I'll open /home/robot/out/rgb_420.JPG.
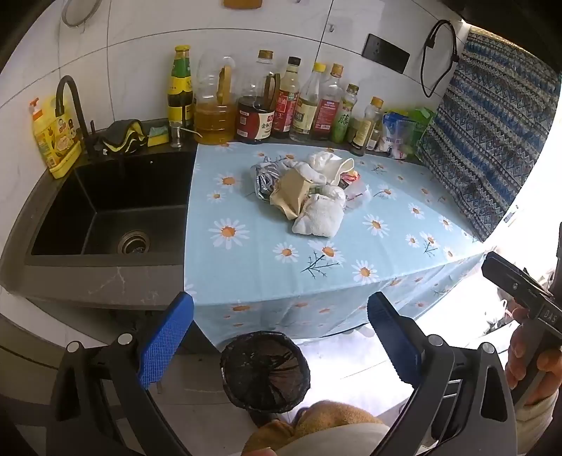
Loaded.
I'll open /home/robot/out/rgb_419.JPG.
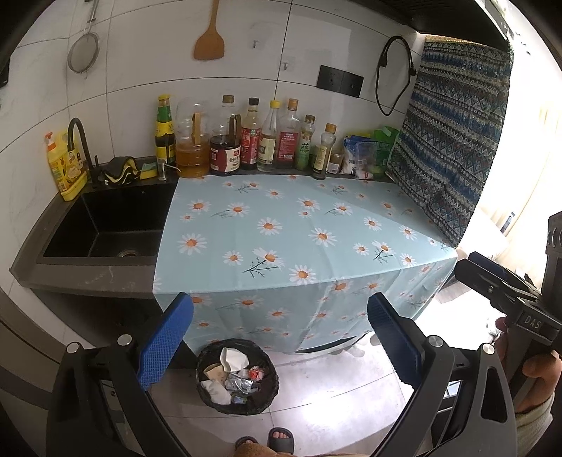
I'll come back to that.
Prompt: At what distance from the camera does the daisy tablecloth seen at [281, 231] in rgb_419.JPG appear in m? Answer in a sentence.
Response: The depth is 0.517 metres.

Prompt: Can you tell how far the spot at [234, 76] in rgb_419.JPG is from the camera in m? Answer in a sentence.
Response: It's roughly 0.540 metres from the lens.

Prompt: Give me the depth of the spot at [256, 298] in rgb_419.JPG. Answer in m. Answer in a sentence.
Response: That's 0.422 metres.

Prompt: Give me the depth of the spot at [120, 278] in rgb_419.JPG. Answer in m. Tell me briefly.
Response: Roughly 0.347 metres from the viewpoint.

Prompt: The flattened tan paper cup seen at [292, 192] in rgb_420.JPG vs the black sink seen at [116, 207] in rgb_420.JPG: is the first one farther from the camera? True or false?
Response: false

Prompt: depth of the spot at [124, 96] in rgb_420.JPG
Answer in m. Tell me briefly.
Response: About 0.402 metres from the camera.

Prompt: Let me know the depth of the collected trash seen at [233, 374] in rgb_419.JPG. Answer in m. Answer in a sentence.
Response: It's roughly 0.556 metres from the lens.

